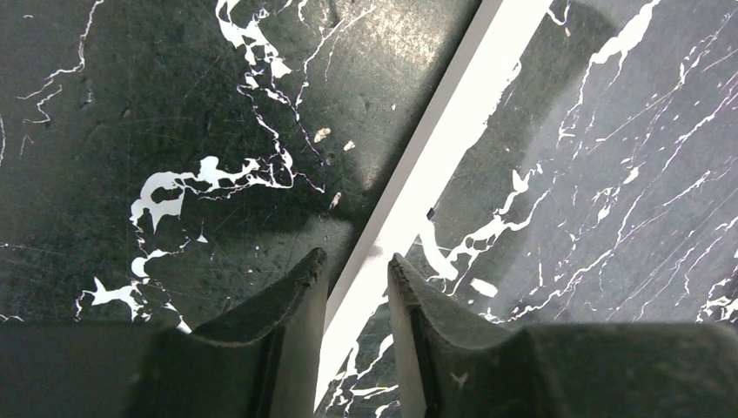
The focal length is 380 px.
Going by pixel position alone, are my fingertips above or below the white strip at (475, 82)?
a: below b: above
a: below

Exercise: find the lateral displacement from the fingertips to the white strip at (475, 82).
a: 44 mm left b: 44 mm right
b: 44 mm right

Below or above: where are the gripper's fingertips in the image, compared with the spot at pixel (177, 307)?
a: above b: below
a: above

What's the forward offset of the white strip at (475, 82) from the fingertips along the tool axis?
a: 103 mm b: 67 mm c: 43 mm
c: 43 mm

